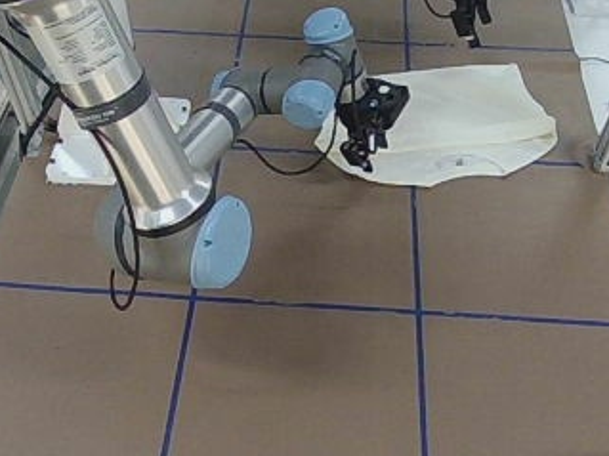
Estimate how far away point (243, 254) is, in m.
0.910
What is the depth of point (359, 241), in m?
1.330
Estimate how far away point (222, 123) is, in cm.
110.4
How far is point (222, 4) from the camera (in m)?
1.787
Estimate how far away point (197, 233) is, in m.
0.838
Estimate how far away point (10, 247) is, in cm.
130.9
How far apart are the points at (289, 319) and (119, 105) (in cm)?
57.3
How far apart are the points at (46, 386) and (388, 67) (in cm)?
105.7
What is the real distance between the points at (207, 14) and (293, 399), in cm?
111.6
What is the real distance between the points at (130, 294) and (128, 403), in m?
0.221
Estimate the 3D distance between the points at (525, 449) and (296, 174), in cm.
69.7
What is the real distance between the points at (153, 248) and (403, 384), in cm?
49.6
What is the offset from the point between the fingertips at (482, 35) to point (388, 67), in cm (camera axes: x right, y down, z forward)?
-19.5, 4.3, 7.9
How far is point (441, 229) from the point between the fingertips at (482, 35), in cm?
52.1
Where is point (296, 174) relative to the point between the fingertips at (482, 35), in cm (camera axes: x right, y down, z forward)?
-41.1, 33.5, -12.8
